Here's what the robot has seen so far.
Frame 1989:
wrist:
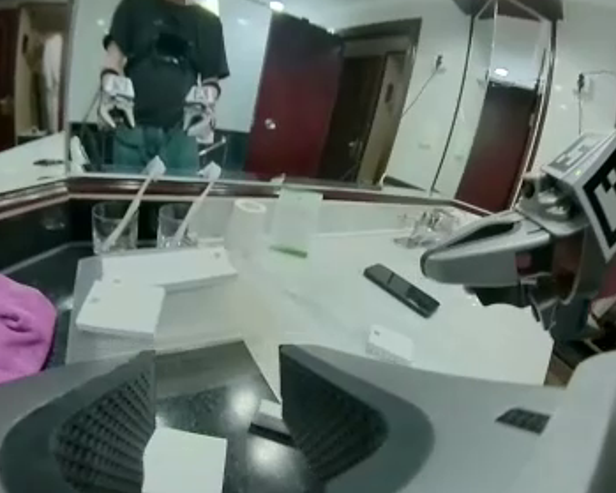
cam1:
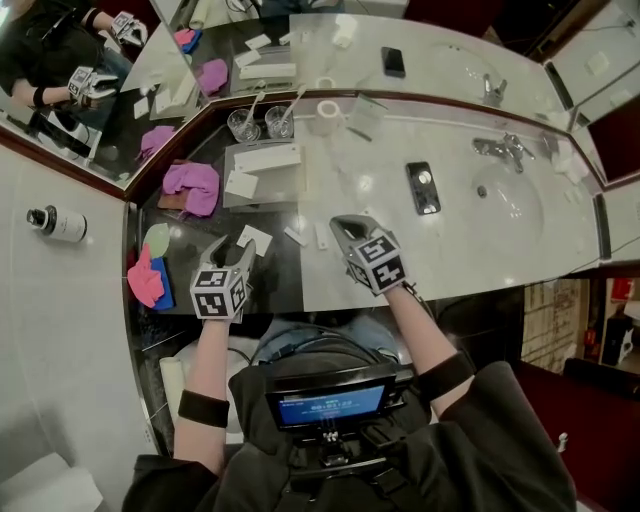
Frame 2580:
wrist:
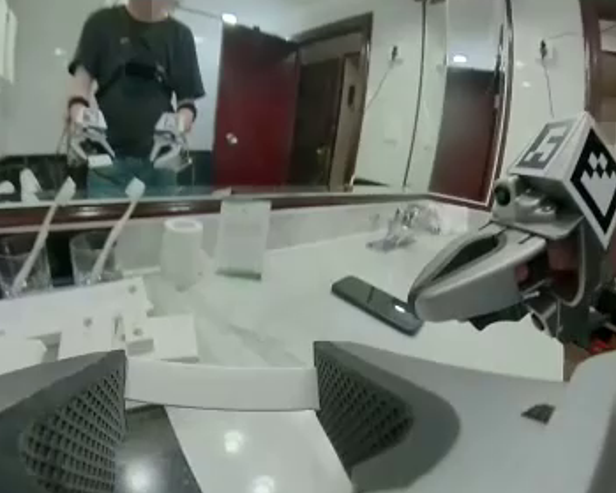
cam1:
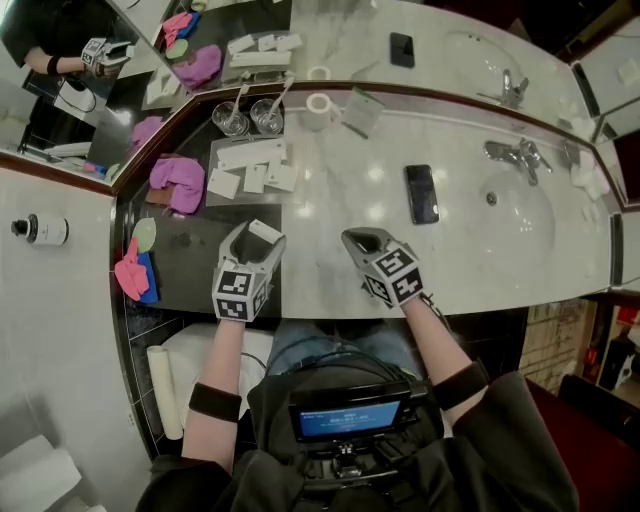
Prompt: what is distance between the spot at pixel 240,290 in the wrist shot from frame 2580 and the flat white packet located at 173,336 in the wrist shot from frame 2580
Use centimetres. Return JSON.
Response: {"value_cm": 21.2}

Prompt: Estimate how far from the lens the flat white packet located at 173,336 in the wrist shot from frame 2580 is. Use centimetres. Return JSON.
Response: {"value_cm": 24.0}

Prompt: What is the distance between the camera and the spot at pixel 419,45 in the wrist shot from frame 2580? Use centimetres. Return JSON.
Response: {"value_cm": 130.1}

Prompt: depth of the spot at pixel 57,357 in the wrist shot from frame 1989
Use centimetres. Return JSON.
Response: {"value_cm": 19.5}

